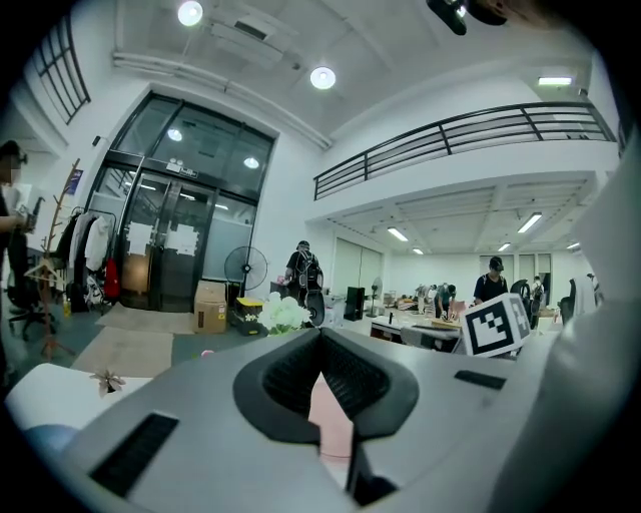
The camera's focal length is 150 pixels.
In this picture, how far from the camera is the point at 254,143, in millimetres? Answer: Roughly 3451mm.
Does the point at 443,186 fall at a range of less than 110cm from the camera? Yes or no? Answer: No.
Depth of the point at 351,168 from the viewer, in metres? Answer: Roughly 3.357m.
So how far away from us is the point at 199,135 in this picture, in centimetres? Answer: Roughly 248.8cm.
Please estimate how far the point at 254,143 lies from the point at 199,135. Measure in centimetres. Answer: Roughly 146.0cm.
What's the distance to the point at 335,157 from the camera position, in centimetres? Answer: Roughly 395.2cm.
